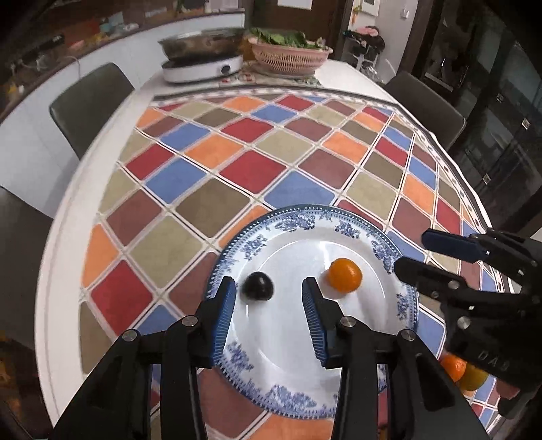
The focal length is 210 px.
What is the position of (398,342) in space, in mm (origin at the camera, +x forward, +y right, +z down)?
(63, 53, 46)

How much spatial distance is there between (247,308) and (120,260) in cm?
15.8

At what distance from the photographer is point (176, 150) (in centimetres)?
28.9

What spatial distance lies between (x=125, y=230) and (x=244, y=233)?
153mm

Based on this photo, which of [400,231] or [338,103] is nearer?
[400,231]

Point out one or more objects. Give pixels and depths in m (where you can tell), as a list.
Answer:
- white induction cooker (203, 69): 0.402 m
- dark round fruit (258, 286): 0.173 m
- steel pan (200, 42)
- orange round fruit (345, 275): 0.178 m
- pink basket (291, 58): 0.398 m

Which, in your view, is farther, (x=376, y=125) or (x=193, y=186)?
(x=376, y=125)

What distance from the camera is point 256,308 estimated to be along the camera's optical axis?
0.18 m

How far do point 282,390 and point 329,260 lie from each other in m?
0.14

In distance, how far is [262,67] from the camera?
1.576 ft

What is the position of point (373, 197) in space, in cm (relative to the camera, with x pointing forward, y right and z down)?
(26.5, 14.7, -4.6)

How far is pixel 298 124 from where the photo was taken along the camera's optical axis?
0.34 metres

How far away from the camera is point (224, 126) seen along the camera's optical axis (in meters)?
0.33

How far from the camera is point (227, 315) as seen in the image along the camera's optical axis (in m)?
0.10

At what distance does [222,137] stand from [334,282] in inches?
10.65

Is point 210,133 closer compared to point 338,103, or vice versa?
point 210,133

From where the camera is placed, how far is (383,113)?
432 millimetres

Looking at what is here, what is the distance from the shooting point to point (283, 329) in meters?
0.17
